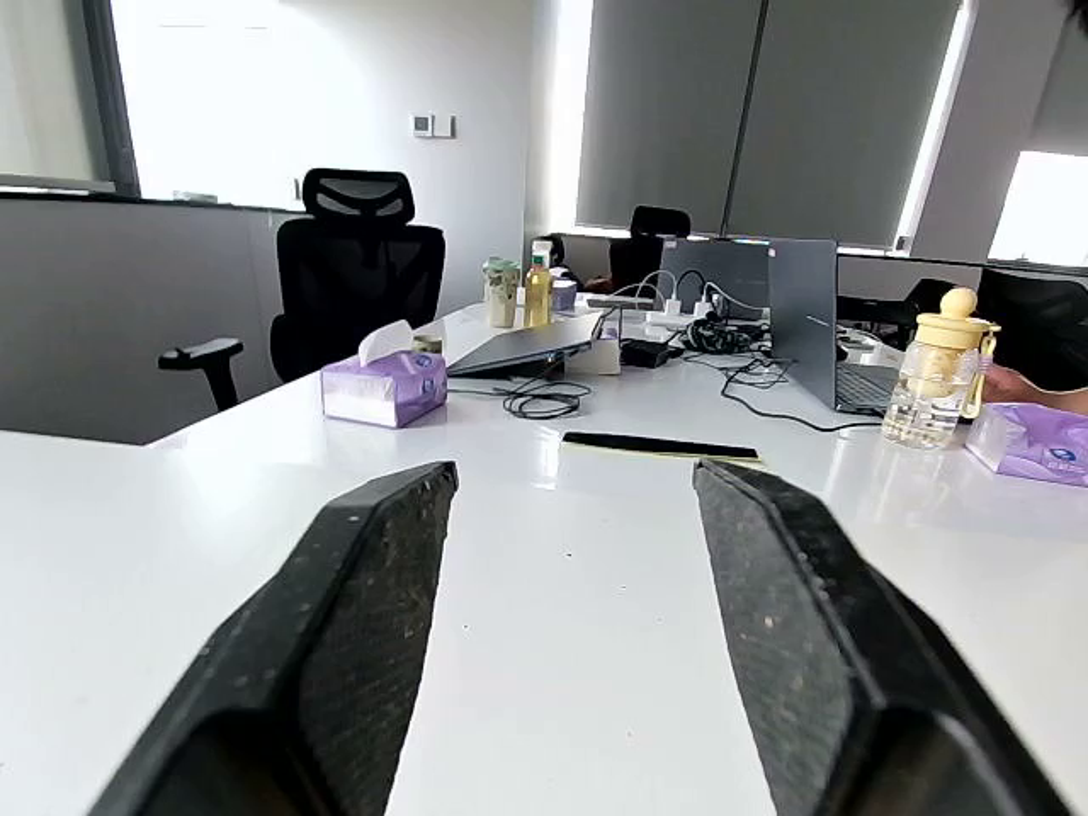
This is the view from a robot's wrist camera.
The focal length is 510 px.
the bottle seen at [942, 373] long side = 18.4 centimetres
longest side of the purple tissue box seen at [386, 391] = 14.2 centimetres
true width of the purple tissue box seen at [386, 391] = 7.9 centimetres
